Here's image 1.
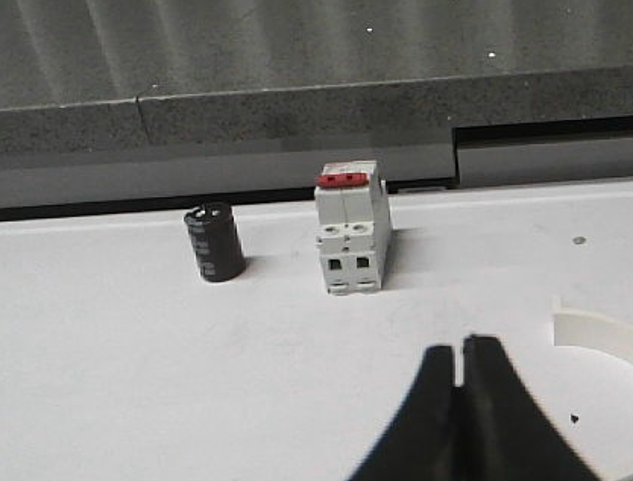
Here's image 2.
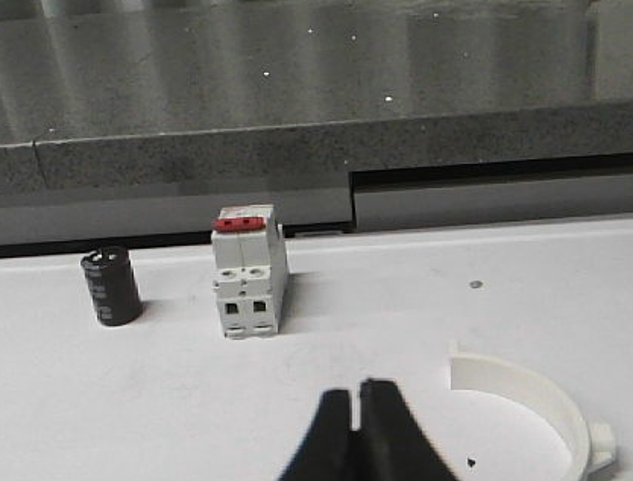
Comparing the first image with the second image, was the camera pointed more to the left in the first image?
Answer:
Yes
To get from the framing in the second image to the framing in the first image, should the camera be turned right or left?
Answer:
Left
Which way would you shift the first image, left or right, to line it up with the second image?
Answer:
Left
